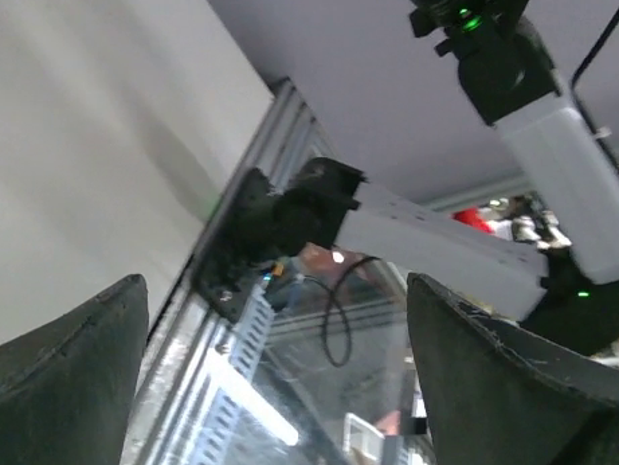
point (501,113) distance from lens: 0.40 m.
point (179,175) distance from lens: 0.54 m.
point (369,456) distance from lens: 0.72 m.
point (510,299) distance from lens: 0.48 m.
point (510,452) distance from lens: 0.08 m.
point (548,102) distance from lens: 0.39 m.
